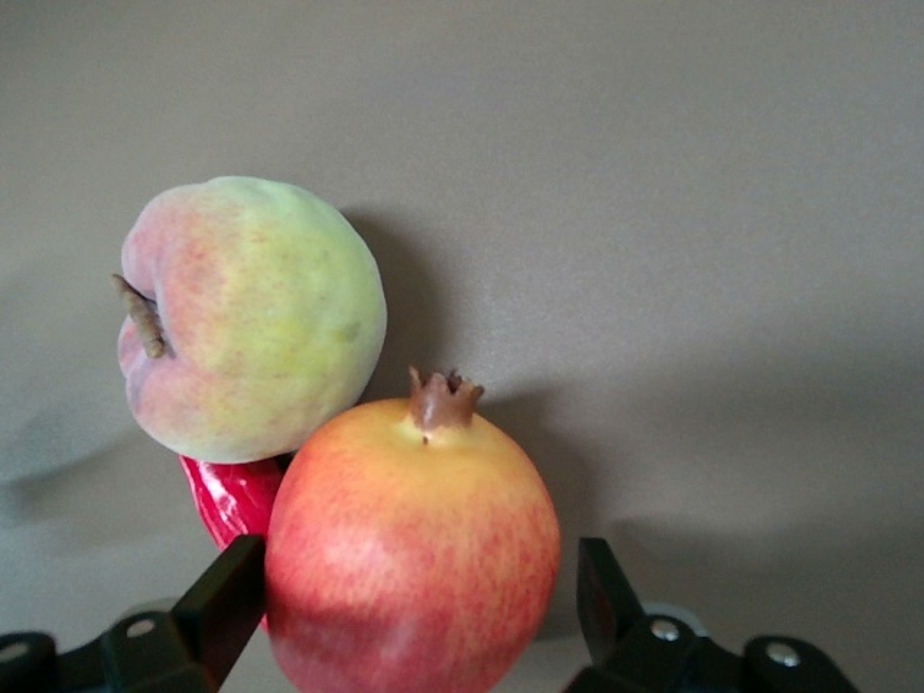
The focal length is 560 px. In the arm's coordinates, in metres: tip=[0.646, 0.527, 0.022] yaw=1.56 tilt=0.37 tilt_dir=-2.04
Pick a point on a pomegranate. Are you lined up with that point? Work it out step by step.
Pomegranate: pixel (412, 534)
Going straight down, the gripper lands at: (428, 552)
Gap right in the picture: about 0.016 m, after correcting for the viewing angle (in raw pixels, the point is left of the landing spot)
Gap up in the picture: about 0.018 m
Picture right, in the arm's axes = (cos(yaw), sin(yaw)) = (cos(1.56), sin(1.56)) = (0.011, 1.000)
Picture up, in the arm's axes = (-sin(yaw), cos(yaw)) = (-1.000, 0.011)
Move = gap right * picture right + gap up * picture up = 0.016 * (0.011, 1.000) + 0.018 * (-1.000, 0.011) = (-0.018, 0.016) m
Goal = tip + move = (0.646, 0.527) + (-0.018, 0.016) = (0.628, 0.543) m
Length of the move = sqrt((-0.018)^2 + 0.016^2) = 0.024 m
Lined up (within 0.02 m)? 0.024 >= 0.02, so no
